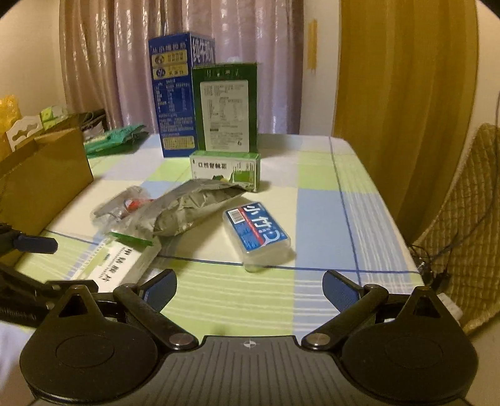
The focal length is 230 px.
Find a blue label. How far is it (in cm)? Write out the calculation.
Location: (257, 233)
Edge pixels: (237, 235), (271, 216)
Apparent span = √((271 − 237)² + (235 − 216)²) = 39 px
True span ≈ 4.5 cm
Depth = focal length × true span ÷ apparent span = 230 × 4.5 ÷ 39 = 26.5 cm
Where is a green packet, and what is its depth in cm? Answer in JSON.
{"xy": [116, 137], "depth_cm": 50.0}
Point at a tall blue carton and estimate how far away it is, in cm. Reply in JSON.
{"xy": [175, 100], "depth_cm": 40.0}
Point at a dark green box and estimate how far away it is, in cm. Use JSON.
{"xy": [225, 109], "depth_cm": 39.8}
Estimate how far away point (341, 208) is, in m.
0.325
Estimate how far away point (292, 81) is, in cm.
112.3
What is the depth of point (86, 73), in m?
1.159
